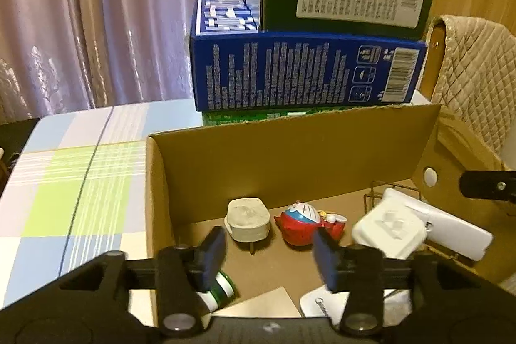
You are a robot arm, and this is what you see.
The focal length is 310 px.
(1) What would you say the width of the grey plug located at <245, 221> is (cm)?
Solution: 5.5 centimetres
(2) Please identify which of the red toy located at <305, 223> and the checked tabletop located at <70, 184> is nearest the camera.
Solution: the red toy
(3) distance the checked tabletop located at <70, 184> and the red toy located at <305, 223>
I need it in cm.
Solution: 31.8 centimetres
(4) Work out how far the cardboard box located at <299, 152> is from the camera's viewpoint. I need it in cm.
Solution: 31.4 centimetres
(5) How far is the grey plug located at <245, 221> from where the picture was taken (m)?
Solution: 0.299 metres
